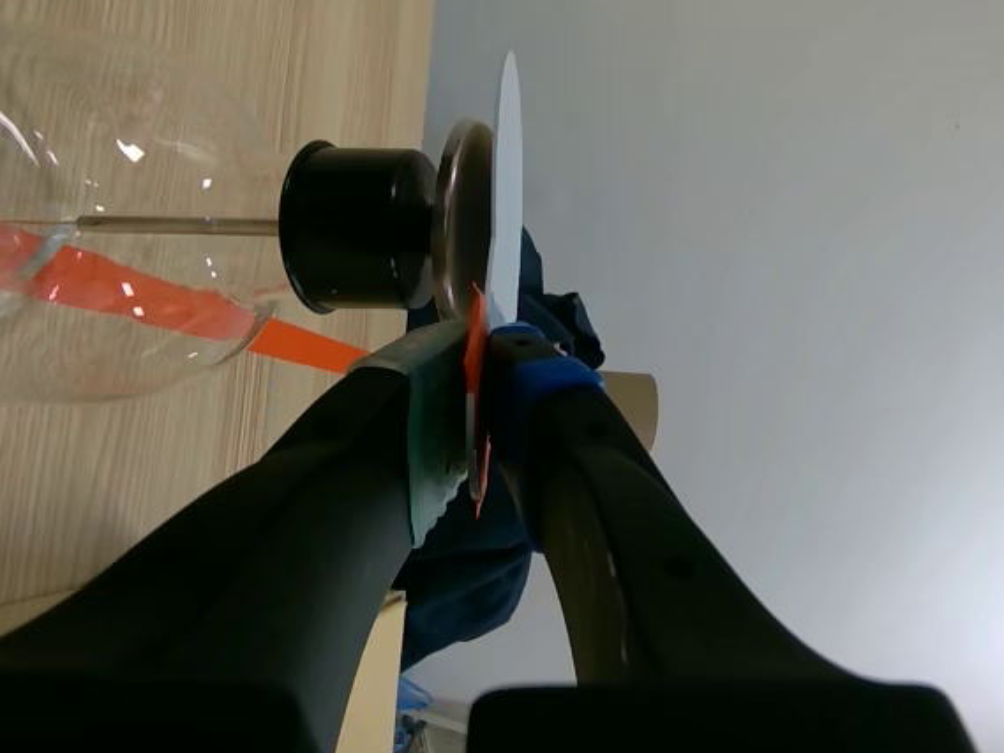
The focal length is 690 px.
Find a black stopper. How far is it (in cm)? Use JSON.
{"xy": [353, 212], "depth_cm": 14.1}
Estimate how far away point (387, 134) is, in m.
0.498
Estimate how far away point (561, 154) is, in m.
1.015
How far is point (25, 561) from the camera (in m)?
0.213
